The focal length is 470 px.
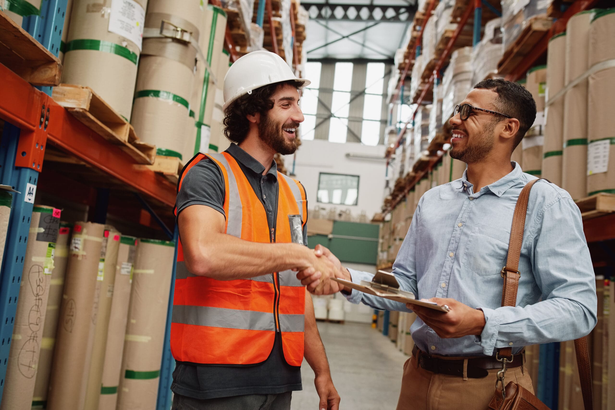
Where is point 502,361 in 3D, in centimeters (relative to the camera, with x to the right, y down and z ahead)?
(64, 51, 155)

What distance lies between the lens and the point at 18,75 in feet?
6.41

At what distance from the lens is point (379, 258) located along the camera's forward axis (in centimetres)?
1508

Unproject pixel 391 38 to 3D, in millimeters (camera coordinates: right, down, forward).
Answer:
(3511, -6971, 19812)

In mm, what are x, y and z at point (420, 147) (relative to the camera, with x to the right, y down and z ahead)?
(1997, -1025, 8367)

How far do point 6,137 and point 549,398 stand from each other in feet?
13.6

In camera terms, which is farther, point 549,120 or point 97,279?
point 549,120

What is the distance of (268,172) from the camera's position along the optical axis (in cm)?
198

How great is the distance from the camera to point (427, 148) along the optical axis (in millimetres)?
7895

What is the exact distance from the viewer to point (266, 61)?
83.9 inches

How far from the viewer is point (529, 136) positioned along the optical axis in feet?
13.5

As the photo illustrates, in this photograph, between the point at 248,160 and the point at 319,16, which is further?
the point at 319,16

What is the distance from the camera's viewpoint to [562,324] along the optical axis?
4.78ft

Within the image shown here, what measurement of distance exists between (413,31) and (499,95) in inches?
382

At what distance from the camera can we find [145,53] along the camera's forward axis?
349 centimetres

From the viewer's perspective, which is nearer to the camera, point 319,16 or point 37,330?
point 37,330

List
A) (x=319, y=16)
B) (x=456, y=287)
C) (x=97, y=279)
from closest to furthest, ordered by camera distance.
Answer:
(x=456, y=287), (x=97, y=279), (x=319, y=16)

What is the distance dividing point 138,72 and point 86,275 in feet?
5.03

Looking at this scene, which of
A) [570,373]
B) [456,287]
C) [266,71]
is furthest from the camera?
[570,373]

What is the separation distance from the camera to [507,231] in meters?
1.68

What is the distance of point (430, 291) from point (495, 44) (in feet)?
14.5

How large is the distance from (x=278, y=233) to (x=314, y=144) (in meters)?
18.1

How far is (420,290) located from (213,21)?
353 cm
